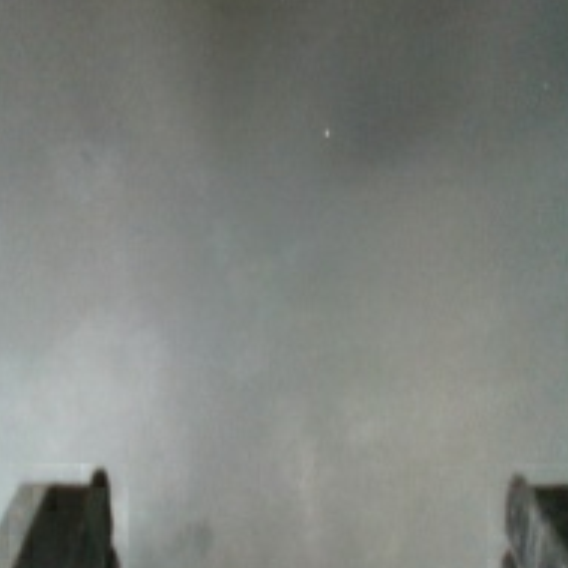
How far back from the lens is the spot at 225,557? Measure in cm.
Around 14.2 cm.
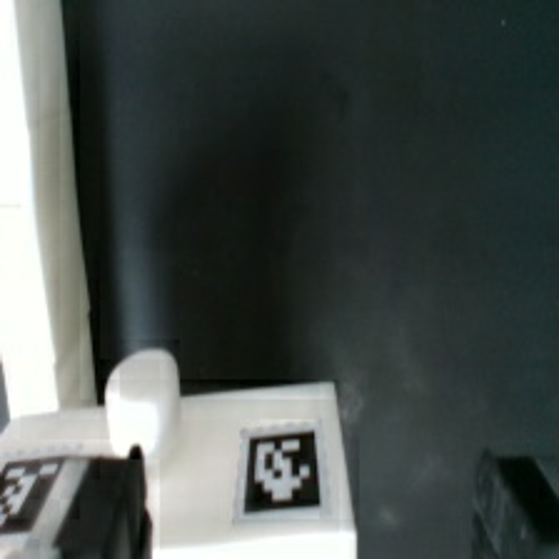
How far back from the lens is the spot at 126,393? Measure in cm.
Around 10.4 cm.
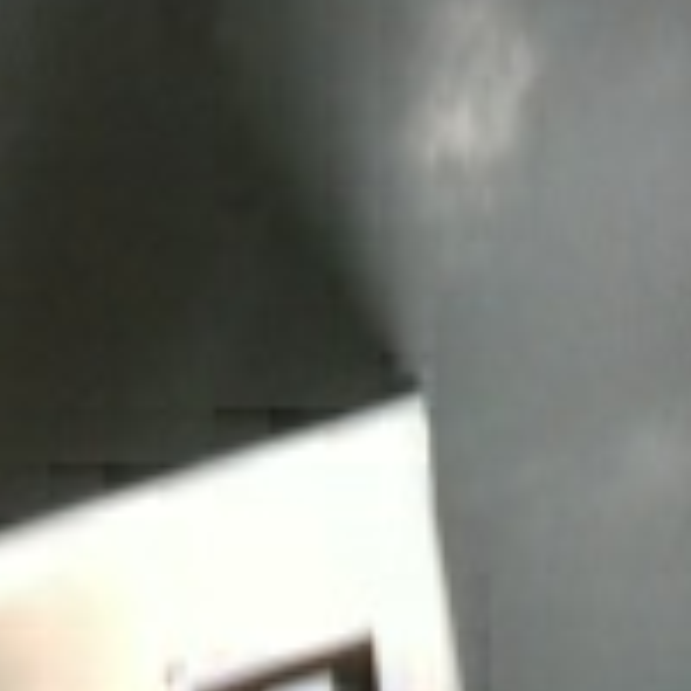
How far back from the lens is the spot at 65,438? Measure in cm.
Around 13.5 cm.
